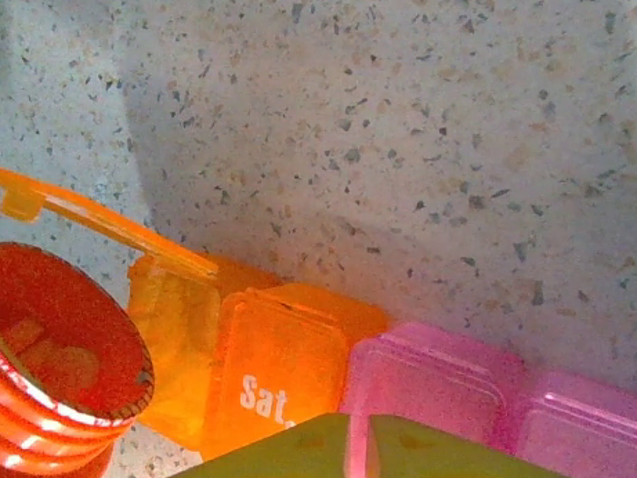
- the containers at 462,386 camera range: 0.08 m
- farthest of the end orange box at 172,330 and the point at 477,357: the end orange box at 172,330
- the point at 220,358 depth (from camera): 0.11 m
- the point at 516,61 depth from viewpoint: 0.10 m
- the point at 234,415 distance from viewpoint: 0.11 m
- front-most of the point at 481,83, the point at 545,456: the point at 545,456
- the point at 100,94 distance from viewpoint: 0.16 m
